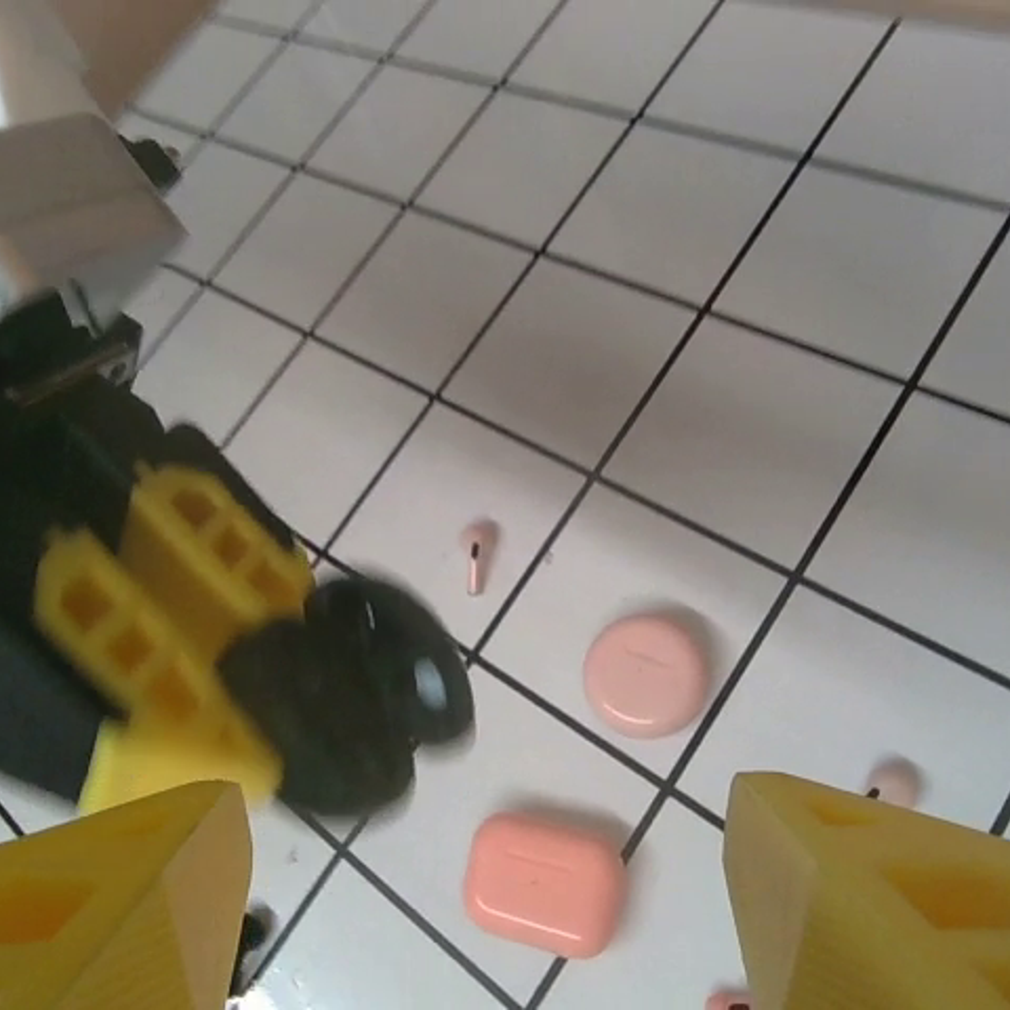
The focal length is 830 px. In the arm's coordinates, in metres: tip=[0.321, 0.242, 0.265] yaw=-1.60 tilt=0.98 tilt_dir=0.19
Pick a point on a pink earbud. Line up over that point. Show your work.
Pink earbud: at (476, 552)
Going straight down, the gripper lands at: (692, 905)
Gap right in the image ≈ -0.075 m
Gap up in the image ≈ 0.148 m
Image right, in the arm's axes = (cos(yaw), sin(yaw)) = (cos(-1.60), sin(-1.60)) = (-0.029, -1.000)
Image up, in the arm's axes = (-sin(yaw), cos(yaw)) = (1.000, -0.029)
Move = gap right × image right + gap up × image up = -0.075 × (-0.029, -1.000) + 0.148 × (1.000, -0.029) = (0.150, 0.071) m
Target = tip + move = (0.321, 0.242) + (0.150, 0.071) = (0.471, 0.313) m
Length of the move = √(0.150² + 0.071²) = 0.166 m
Lined up before the move (within 0.02 m)? 0.166 ≥ 0.02, so no
